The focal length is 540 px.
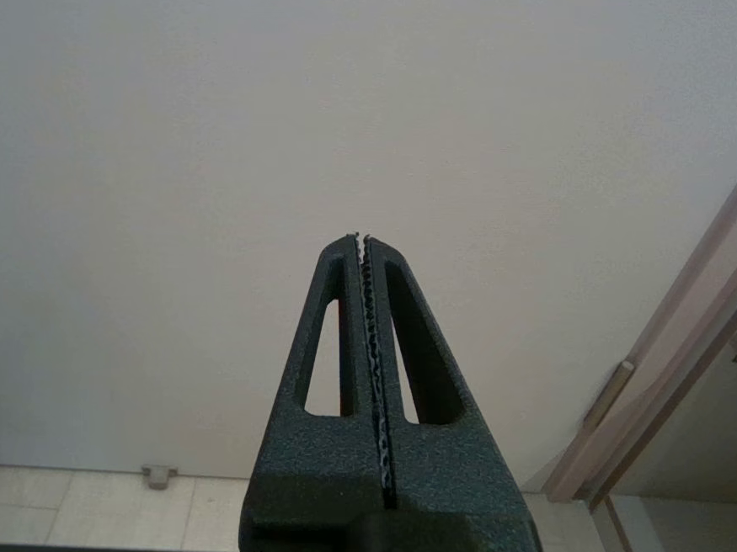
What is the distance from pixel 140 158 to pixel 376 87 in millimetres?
225

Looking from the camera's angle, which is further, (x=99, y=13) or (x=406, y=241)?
(x=406, y=241)

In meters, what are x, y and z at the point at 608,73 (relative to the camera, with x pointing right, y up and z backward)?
(0.196, 0.167, -0.472)

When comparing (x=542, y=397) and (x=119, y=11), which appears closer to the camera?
(x=119, y=11)

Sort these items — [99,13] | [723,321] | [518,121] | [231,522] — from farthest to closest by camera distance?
[231,522] → [723,321] → [518,121] → [99,13]

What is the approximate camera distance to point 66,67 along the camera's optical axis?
42.6cm

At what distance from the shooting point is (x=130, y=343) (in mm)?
633

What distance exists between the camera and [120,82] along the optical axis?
17.25 inches

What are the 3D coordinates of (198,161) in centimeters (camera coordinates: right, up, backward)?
(-16.0, 10.7, -48.9)

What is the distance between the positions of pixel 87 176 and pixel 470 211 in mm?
373

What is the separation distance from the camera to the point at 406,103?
1.550 feet

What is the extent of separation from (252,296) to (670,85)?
43.9 centimetres

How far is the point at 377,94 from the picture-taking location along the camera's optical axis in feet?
1.529

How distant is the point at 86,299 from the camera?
583 mm

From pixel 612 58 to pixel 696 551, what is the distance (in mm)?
713

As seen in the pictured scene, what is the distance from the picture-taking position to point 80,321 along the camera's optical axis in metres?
0.604

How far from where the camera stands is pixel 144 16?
1.343 feet

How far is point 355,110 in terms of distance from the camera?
47.3 cm

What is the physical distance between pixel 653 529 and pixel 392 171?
0.682 m

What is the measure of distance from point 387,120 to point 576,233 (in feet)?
0.763

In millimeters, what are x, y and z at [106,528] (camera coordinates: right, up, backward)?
(-376, -362, -726)

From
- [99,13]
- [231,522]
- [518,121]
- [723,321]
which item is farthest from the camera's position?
[231,522]

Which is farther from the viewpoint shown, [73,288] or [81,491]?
[81,491]
